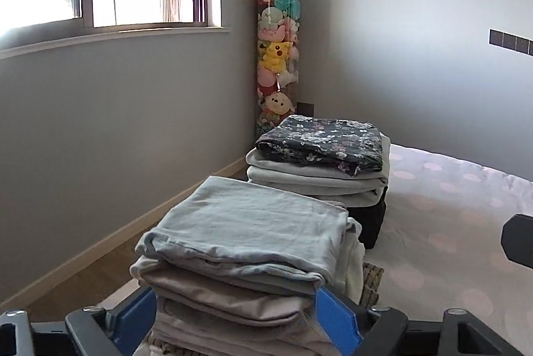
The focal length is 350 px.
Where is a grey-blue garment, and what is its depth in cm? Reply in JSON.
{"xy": [245, 235], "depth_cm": 40.9}
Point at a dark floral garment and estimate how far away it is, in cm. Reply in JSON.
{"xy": [350, 145], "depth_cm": 63.1}
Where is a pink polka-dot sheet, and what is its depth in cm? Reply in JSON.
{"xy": [439, 252], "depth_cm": 66.1}
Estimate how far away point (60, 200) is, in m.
1.227
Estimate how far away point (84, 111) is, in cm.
121.6
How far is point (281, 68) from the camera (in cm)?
200.1
